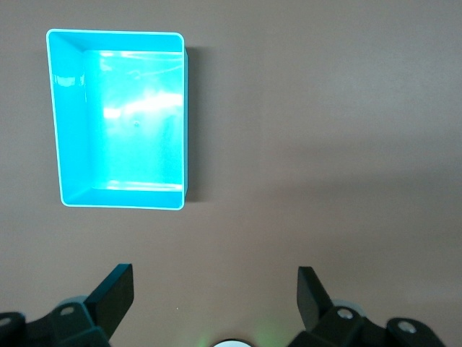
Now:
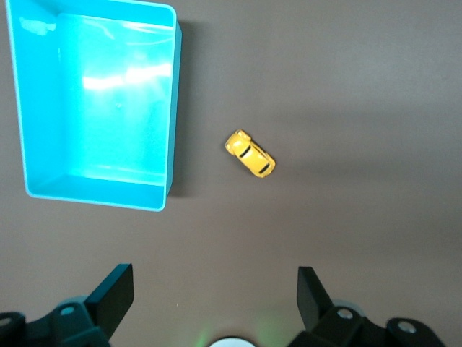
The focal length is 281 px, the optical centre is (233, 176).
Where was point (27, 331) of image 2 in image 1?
on the gripper
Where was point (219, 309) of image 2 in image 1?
[217, 311]
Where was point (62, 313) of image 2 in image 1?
on the gripper
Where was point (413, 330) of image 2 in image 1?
on the gripper
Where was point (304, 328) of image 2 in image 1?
on the gripper
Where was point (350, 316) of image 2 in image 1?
on the gripper
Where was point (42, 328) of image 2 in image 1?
on the gripper
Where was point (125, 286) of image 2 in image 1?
on the gripper
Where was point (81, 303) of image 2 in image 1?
on the gripper
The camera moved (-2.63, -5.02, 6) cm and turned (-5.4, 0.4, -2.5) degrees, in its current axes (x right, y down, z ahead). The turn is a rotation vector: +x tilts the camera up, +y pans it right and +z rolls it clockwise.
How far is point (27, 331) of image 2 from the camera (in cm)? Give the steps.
Match in image 1: it moves with the camera, so can't triangulate
Depth: about 10.2 cm
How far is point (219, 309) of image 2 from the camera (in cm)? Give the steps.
Match in image 1: (217, 311)
Lens distortion: small
Without the rotation = (217, 311) rotated by (5.4, -0.4, 2.5) degrees = (211, 279)
Parallax in y = 279 - 309 = -30 px
Pixels from centre = 279 - 176 = 103 px
Depth = (focal length * move down - pixels from centre * move ahead) / parallax = (281 * (-5.02) - 103 * 6) / (-30) = (-1410.62 - 618) / (-30) = -2028.62 / (-30) = 67.6 cm
